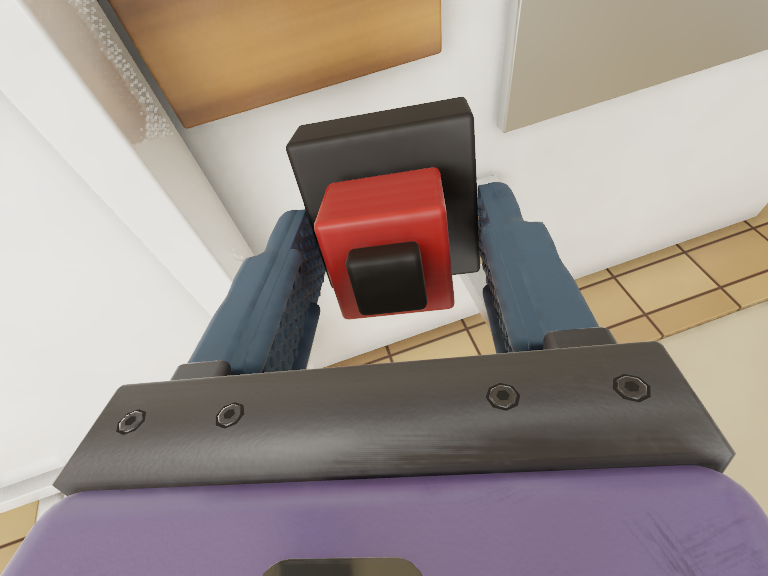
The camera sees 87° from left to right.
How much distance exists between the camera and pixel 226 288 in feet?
0.787

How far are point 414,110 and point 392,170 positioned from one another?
0.021 m

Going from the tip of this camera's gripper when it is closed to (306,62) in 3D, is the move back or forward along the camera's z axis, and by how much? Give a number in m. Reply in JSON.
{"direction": "forward", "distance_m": 0.047}

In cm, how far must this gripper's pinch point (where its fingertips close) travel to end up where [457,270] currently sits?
2.8

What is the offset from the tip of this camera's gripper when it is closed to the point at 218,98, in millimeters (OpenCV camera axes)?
(-85, -71, 48)

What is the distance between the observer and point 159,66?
0.597ft

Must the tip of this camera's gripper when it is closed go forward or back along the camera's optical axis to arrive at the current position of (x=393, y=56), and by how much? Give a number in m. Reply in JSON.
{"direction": "forward", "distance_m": 0.058}

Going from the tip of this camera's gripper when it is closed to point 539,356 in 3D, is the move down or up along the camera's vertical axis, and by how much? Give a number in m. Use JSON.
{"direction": "down", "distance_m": 0.032}

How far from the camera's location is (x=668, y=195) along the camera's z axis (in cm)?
43.7

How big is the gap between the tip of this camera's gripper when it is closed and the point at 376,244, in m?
0.042

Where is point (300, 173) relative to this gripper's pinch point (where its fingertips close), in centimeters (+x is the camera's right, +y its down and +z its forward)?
(-3.2, -1.6, -1.7)

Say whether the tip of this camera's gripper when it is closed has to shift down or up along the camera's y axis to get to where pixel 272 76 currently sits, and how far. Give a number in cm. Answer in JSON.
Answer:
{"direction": "up", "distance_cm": 8.2}

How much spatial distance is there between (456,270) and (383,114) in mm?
62

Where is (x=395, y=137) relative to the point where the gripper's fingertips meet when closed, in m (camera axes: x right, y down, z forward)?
(-0.001, -0.025, -0.026)

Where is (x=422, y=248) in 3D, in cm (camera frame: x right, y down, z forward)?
(1.1, -1.1, 11.2)

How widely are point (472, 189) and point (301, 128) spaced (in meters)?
0.062

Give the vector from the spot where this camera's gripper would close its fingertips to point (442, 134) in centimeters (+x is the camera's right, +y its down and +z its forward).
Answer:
(1.4, -2.6, -2.7)

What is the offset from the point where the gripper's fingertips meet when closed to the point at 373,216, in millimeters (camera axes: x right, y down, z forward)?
(-7, 3, -44)

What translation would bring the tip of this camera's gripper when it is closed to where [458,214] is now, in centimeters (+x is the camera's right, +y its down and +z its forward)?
(2.2, -0.4, -1.0)

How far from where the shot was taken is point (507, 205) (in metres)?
0.123
